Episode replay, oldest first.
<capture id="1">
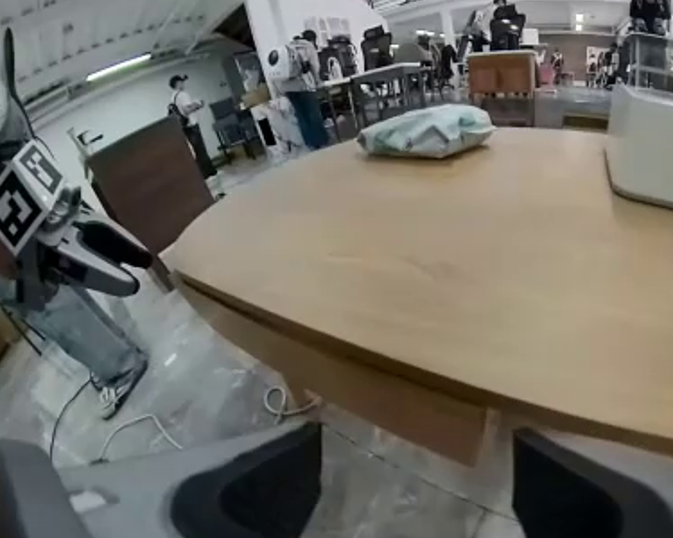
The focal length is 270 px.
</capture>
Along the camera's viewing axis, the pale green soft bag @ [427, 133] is 0.31 meters out.
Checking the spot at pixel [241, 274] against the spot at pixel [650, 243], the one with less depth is the spot at pixel [650, 243].
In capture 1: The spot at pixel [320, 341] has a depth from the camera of 0.15 meters.
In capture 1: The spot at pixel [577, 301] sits 0.09 meters from the camera.
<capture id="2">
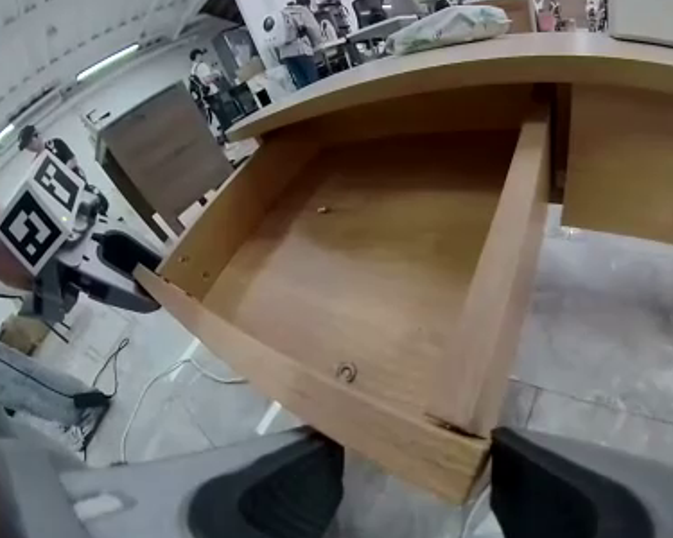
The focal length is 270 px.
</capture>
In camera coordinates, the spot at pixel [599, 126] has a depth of 0.10 meters.
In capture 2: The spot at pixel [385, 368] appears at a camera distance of 0.16 meters.
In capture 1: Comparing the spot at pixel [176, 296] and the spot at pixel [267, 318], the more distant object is the spot at pixel [176, 296].
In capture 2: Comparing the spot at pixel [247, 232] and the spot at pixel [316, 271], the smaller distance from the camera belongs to the spot at pixel [316, 271].
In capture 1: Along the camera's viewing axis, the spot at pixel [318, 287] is 0.17 meters out.
